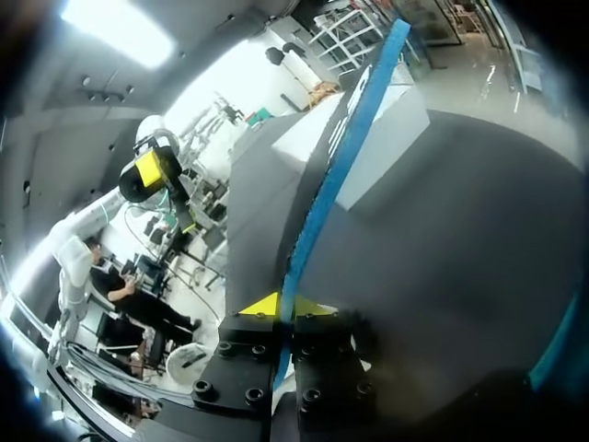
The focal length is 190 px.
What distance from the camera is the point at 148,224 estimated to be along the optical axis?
12.843 feet

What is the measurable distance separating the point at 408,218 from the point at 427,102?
237.1 centimetres

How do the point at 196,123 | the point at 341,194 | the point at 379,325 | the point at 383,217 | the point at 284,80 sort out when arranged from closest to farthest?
the point at 379,325 → the point at 383,217 → the point at 341,194 → the point at 196,123 → the point at 284,80

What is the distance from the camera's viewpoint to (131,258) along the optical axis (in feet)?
12.336

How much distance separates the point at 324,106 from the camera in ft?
1.677

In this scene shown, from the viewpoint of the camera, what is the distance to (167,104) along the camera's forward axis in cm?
315.7

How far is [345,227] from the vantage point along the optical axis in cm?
32.3

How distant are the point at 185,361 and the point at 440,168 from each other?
44.4 centimetres

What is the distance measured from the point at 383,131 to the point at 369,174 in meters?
0.085

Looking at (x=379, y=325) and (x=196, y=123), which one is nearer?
(x=379, y=325)

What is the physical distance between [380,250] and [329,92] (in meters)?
5.251

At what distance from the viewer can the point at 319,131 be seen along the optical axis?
1.275 ft

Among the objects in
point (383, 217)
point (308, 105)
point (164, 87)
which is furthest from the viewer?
point (308, 105)

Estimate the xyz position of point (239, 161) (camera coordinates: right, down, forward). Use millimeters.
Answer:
(-408, -515, 1542)

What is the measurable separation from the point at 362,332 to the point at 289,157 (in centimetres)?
40.0

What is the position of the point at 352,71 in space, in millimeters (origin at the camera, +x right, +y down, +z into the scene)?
(423, -1011, 953)

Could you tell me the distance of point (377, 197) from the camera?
308 mm

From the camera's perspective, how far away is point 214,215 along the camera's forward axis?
8.126 feet

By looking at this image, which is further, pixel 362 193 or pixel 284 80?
pixel 284 80

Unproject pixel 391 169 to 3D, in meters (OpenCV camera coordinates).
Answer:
(0.192, -0.099, 0.317)

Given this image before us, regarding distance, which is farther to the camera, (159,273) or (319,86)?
(319,86)

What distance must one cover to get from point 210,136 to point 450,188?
12.562 ft

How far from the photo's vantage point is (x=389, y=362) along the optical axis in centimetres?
15.0
